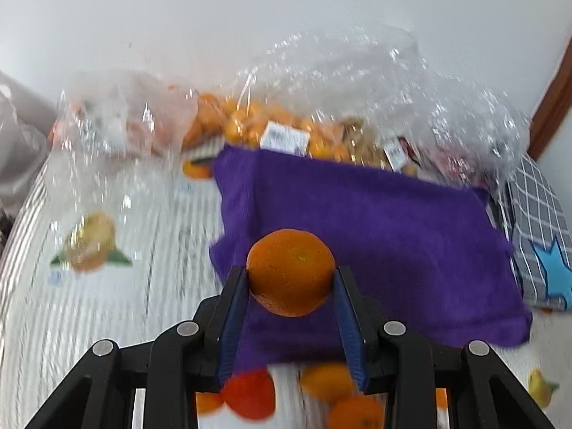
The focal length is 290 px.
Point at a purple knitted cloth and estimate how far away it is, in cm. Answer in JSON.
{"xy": [369, 231], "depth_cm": 31.7}
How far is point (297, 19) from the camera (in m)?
0.353
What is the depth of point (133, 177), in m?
0.277
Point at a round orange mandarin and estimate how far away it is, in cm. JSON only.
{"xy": [290, 271], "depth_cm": 11.4}
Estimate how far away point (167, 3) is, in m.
0.304
